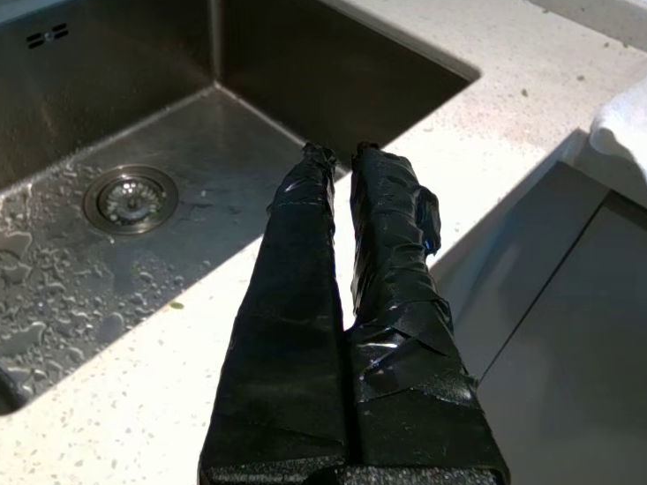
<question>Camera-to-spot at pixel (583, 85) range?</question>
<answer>56 cm</answer>
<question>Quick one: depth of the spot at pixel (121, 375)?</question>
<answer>32 cm</answer>
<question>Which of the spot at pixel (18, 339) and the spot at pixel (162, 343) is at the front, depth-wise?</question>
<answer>The spot at pixel (162, 343)</answer>
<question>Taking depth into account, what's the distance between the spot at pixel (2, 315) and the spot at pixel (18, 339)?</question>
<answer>4 cm</answer>
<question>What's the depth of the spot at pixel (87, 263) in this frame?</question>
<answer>63 cm</answer>
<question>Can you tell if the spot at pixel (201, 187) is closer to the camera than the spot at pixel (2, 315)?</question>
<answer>No</answer>
